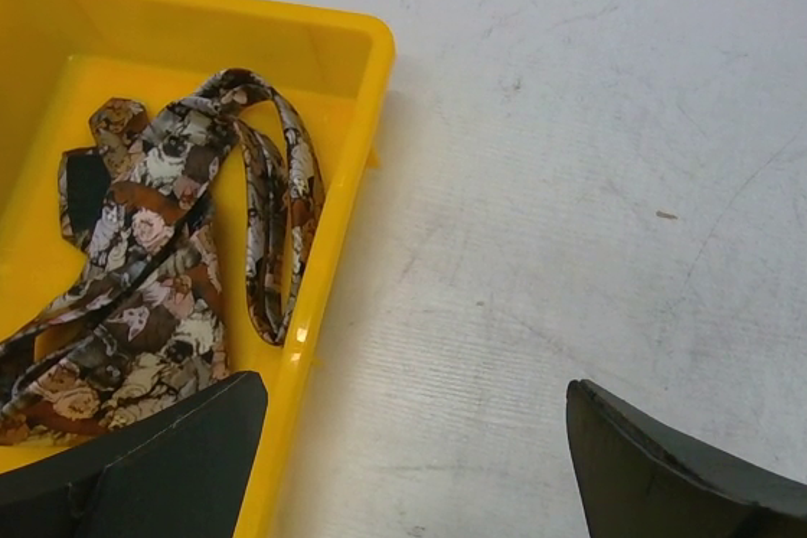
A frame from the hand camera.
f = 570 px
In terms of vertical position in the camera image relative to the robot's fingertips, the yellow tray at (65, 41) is further up.
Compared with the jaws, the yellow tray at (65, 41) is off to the left.
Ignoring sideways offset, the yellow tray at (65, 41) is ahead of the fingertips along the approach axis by 28.7 cm.
